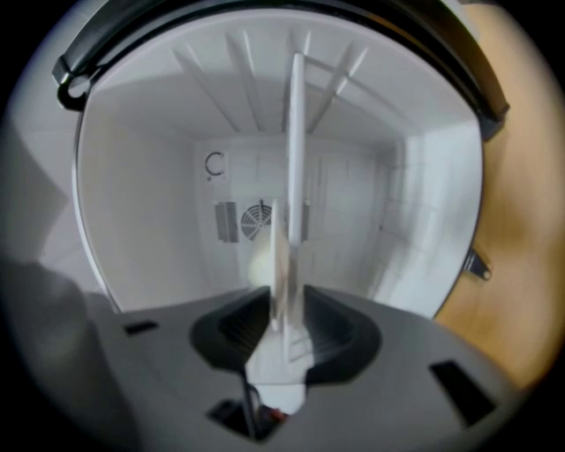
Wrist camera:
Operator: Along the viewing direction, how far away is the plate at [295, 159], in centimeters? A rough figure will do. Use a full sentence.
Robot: Along the camera's viewing axis, the plate at [295, 159] is 10 cm out.
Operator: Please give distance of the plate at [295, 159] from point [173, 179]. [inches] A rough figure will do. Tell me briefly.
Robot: Straight-line distance, the plate at [295, 159] to point [173, 179]: 8 in.
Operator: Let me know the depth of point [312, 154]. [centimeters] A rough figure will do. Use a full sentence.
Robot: From the viewpoint of this photo, point [312, 154] is 23 cm away.
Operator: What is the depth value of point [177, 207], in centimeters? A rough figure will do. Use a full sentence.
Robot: The camera is separated from point [177, 207] by 18 cm.
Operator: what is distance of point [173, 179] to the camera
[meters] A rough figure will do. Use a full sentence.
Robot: In camera coordinates, point [173, 179] has a depth of 0.17 m.
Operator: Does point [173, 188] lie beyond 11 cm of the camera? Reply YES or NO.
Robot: YES
